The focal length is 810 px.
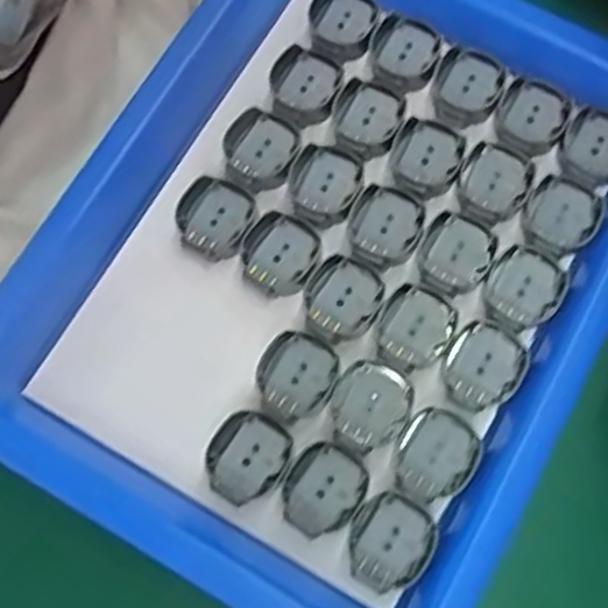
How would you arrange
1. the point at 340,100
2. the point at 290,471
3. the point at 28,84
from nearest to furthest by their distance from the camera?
1. the point at 290,471
2. the point at 340,100
3. the point at 28,84

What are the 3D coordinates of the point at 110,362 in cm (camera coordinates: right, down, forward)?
(-6.5, 1.9, 28.1)

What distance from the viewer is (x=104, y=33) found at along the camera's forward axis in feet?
1.28

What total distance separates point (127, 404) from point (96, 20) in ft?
0.67

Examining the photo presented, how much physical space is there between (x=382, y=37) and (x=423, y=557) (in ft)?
0.60

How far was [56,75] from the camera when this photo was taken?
0.38m

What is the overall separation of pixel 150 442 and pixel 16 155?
0.17m

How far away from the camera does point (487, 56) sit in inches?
11.26

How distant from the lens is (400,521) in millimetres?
254

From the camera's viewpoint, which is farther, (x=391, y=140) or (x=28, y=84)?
(x=28, y=84)

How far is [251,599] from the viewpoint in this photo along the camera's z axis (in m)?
0.24

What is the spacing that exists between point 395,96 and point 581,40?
0.07 metres

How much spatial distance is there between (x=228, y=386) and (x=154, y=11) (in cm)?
21.4

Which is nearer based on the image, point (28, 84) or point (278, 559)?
point (278, 559)

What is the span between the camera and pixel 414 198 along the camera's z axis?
27.7 cm

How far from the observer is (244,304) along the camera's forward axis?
28.2 cm

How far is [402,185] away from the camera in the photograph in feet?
0.91

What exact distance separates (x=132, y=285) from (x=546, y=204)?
147 millimetres

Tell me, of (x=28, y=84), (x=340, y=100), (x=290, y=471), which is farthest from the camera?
(x=28, y=84)

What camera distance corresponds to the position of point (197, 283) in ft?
0.94

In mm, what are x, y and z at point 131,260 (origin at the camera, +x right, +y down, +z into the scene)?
(-60, -15, 287)

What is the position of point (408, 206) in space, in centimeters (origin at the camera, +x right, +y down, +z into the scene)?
(3.6, -3.4, 27.7)

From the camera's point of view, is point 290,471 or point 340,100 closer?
point 290,471
